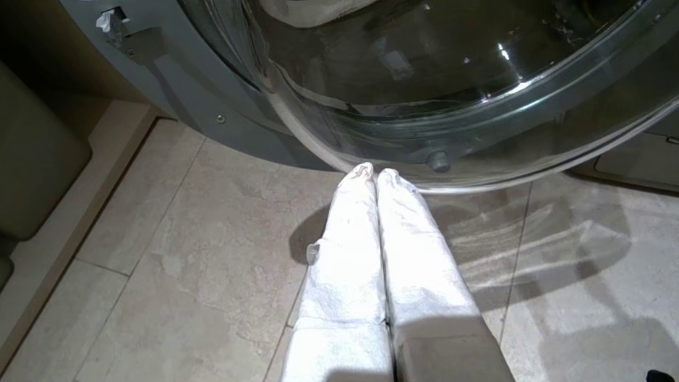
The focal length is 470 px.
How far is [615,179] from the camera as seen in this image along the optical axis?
0.78 m

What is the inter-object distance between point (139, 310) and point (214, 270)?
15.5 cm

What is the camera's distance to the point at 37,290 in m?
0.86

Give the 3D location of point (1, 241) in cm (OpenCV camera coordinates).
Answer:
(-67.1, 10.0, 91.6)

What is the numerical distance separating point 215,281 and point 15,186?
0.41 metres

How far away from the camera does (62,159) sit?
0.93 metres

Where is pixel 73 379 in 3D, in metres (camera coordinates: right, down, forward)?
(-0.472, 0.333, 0.807)

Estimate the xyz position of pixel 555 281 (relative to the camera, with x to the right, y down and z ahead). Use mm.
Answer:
(335, 141, 742)

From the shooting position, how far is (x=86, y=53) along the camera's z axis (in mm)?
960

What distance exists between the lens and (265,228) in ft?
2.90

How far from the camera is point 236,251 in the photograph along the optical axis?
2.858ft

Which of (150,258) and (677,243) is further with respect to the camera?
(150,258)

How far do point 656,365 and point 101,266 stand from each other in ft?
3.10

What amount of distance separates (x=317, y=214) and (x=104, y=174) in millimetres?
450

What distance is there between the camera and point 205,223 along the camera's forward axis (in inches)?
35.92

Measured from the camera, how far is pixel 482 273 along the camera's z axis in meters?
0.77

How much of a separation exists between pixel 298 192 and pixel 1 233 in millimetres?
597

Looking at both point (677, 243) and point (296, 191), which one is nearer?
point (677, 243)

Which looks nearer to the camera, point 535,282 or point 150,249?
point 535,282

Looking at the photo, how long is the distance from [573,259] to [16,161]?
0.98 metres

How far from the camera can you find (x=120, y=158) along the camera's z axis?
3.195 feet
